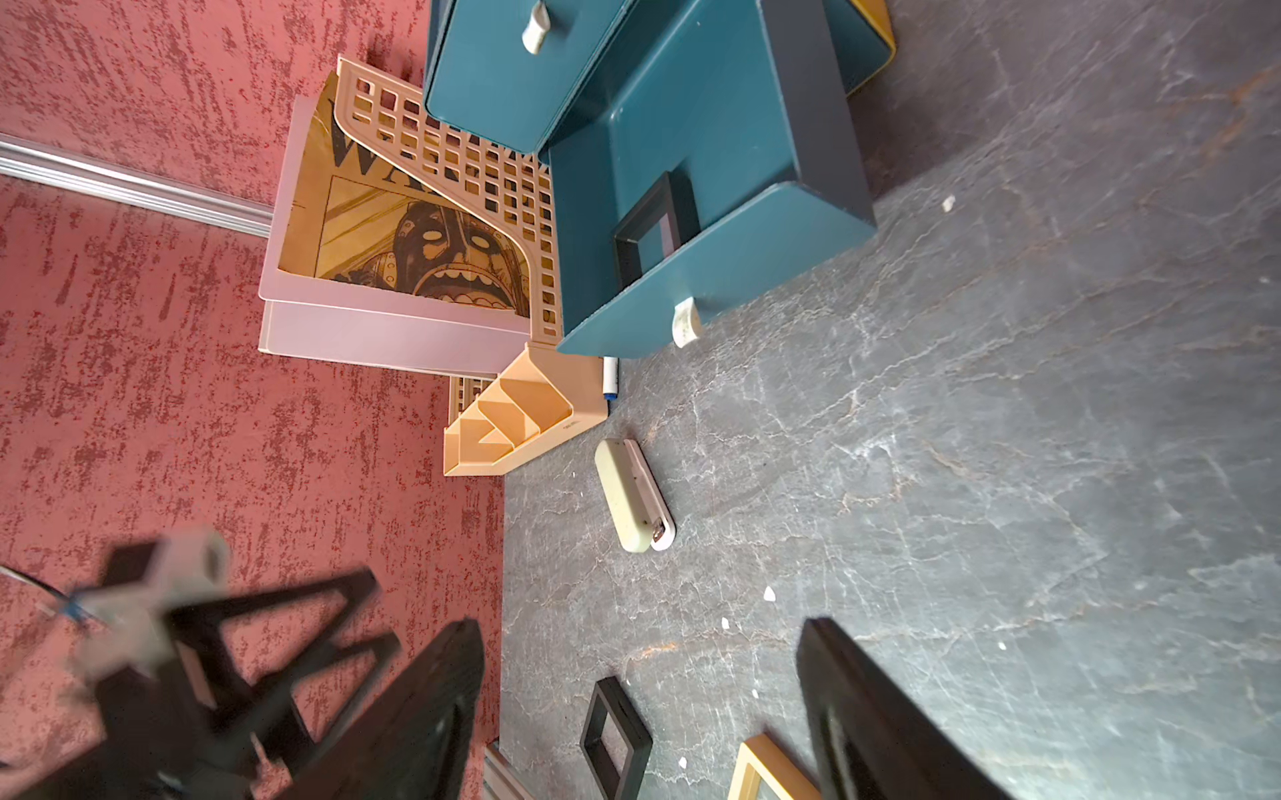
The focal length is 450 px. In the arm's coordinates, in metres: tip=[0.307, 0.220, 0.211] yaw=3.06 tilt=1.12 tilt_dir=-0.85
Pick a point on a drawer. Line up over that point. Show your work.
Drawer: at (500, 93)
Spot straight below the gripper: (1001, 571)
Gap right in the image ≈ -0.155 m
Gap up in the image ≈ 0.256 m
Image right, in the arm's axes = (cos(yaw), sin(yaw)) = (cos(3.06), sin(3.06)) = (-0.997, 0.082)
Image up, in the arm's axes = (-sin(yaw), cos(yaw)) = (-0.082, -0.997)
Move = gap right * image right + gap up * image up = -0.155 * (-0.997, 0.082) + 0.256 * (-0.082, -0.997) = (0.134, -0.268) m
Goal = tip + move = (0.307, 0.220) + (0.134, -0.268) = (0.441, -0.048) m
Distance to move = sqrt(0.134^2 + (-0.268)^2) = 0.300 m
Lined up already (within 0.02 m)? 0.300 >= 0.02, so no
